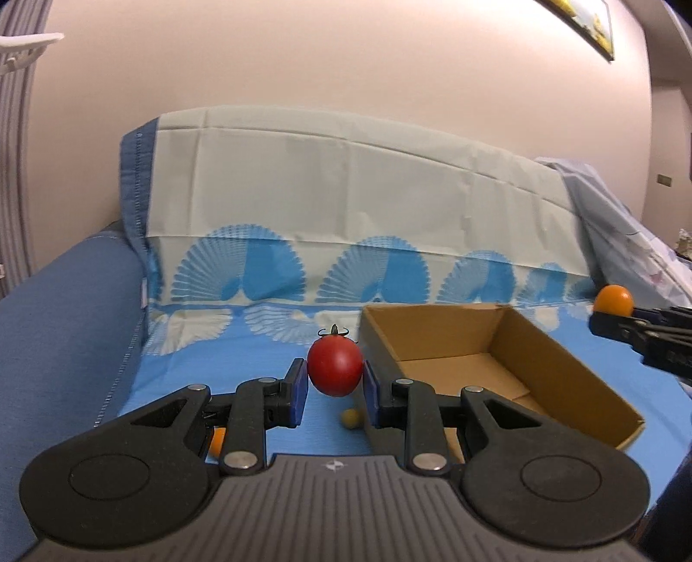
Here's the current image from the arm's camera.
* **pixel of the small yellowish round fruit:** (350,418)
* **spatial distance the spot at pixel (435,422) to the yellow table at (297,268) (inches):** not in view
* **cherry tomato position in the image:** (335,365)
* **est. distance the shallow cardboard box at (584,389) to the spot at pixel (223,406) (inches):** 18.7
